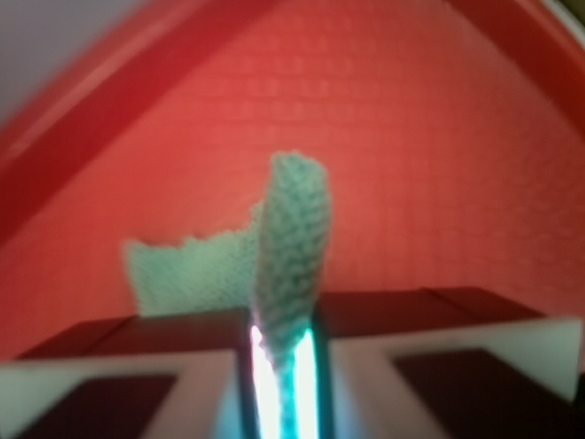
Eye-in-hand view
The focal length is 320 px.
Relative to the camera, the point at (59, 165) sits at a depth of 3 in.
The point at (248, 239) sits 3 in from the camera.
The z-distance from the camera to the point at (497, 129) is 4 in.
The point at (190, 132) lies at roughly 4 in from the camera.
